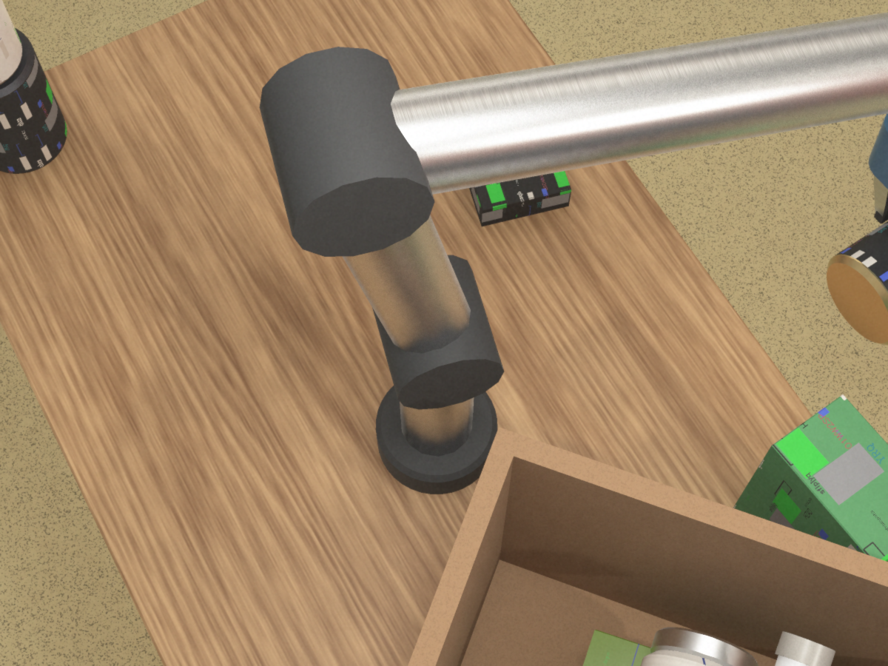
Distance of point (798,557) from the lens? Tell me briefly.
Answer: Point (798,557) sits about 771 mm away.
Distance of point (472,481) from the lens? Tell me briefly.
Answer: Point (472,481) sits about 1009 mm away.
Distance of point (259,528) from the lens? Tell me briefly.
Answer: Point (259,528) sits about 1002 mm away.
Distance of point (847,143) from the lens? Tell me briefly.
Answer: Point (847,143) sits about 1900 mm away.
